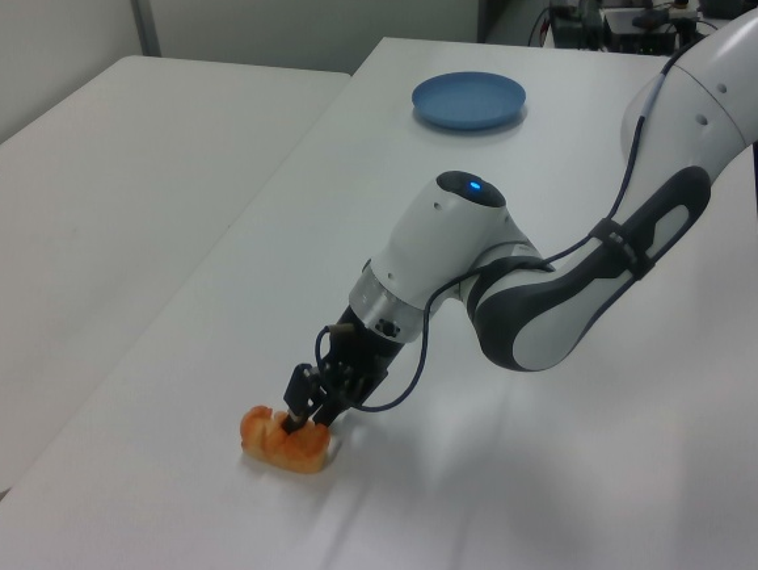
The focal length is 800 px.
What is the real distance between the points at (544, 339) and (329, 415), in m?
0.301
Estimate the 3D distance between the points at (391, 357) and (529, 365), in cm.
15.4
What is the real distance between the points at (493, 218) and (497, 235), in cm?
3.9
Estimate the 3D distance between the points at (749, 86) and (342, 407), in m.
0.532
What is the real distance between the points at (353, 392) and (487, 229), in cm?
25.4
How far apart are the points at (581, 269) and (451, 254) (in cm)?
12.1
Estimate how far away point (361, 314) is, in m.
0.821
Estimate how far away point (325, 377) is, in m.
0.855
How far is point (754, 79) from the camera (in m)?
0.727
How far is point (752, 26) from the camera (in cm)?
73.8
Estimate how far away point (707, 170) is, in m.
0.739
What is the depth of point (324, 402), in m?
0.875
